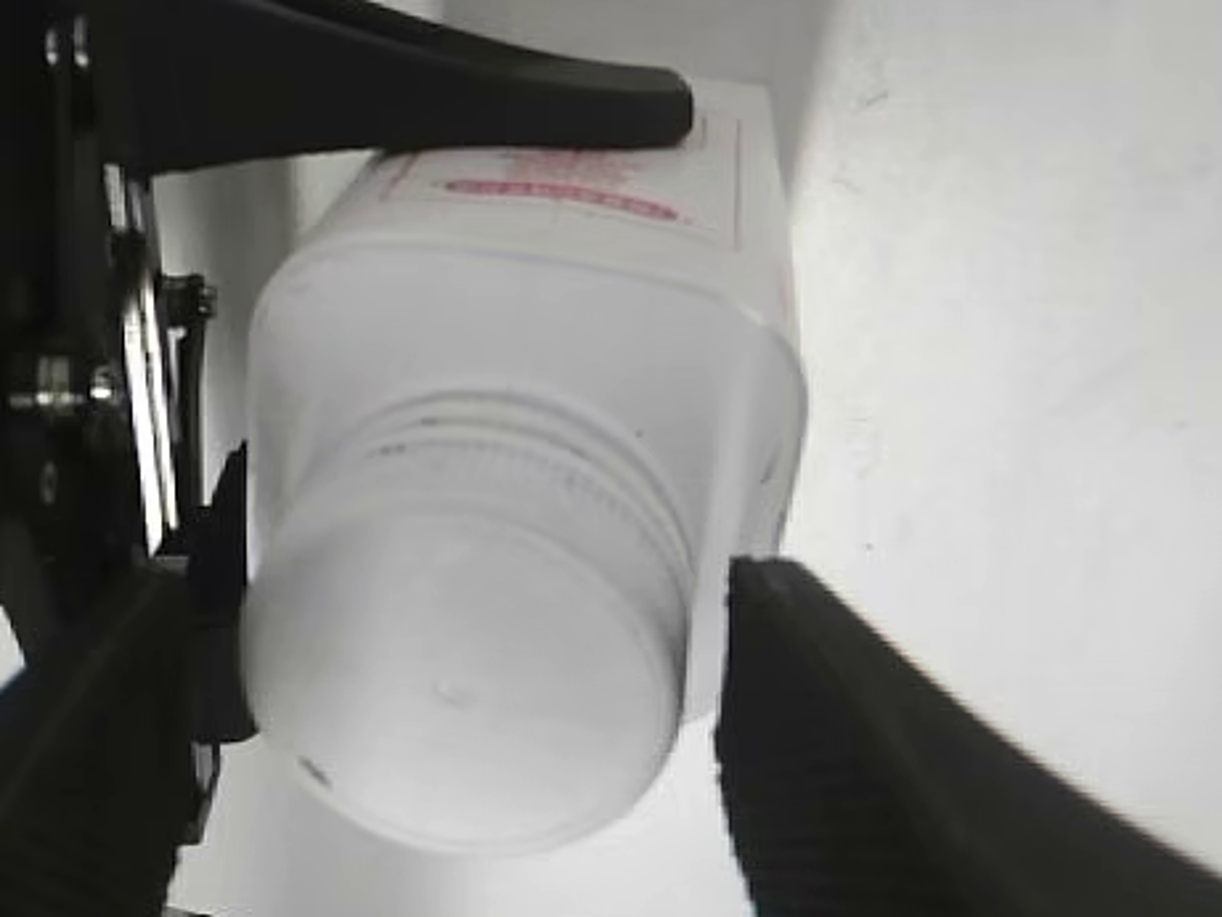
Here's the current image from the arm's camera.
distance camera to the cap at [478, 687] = 0.115 m
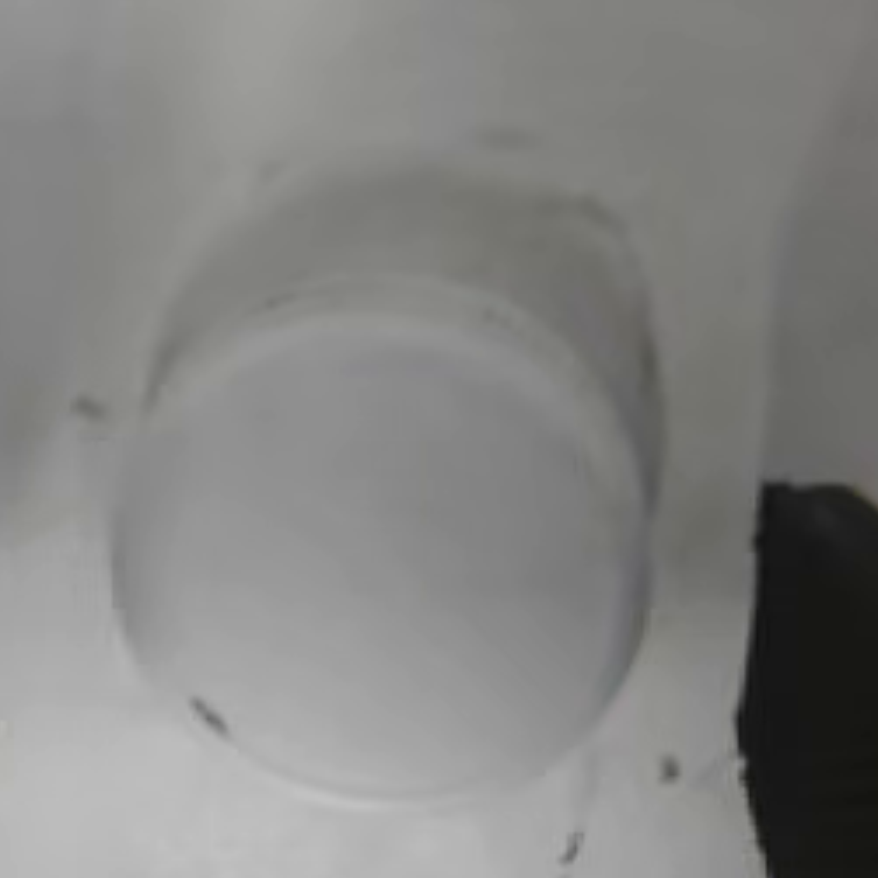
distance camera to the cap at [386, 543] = 0.122 m
